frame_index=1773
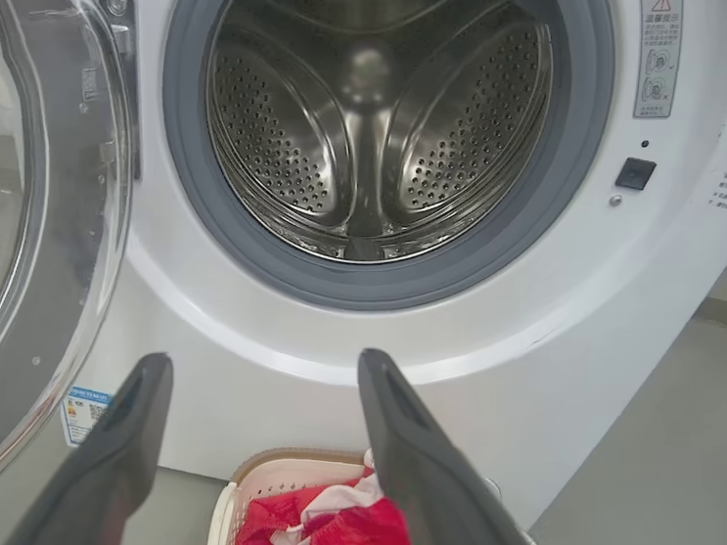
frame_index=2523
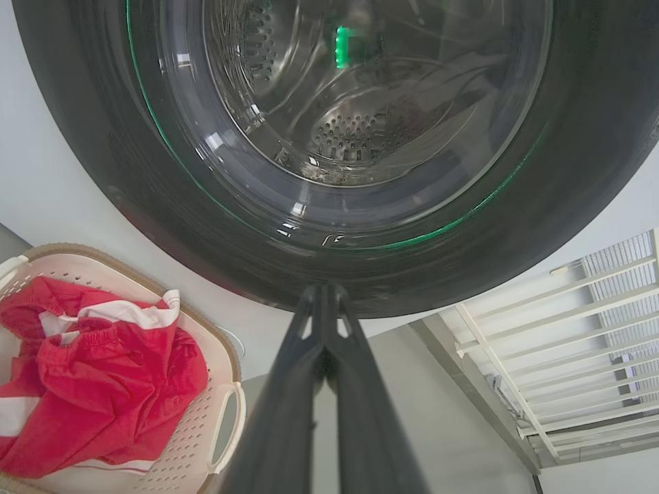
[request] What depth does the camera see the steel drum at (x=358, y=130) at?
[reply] That's 34.2 centimetres.
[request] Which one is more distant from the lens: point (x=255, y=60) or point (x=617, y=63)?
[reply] Probably point (x=255, y=60).
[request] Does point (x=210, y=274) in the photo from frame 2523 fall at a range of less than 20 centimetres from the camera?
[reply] No
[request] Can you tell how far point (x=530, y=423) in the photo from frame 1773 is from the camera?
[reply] 51.0 centimetres.
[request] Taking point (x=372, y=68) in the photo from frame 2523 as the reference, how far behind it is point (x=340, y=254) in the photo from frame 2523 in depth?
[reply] 5.3 centimetres.
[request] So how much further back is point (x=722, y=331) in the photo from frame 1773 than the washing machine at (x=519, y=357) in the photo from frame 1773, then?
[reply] by 82.3 centimetres
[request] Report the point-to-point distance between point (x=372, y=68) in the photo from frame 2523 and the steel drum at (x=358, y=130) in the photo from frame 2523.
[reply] approx 5.9 centimetres
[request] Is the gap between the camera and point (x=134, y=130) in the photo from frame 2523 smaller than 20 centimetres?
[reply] No
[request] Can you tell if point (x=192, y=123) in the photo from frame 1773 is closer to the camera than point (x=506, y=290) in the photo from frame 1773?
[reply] Yes
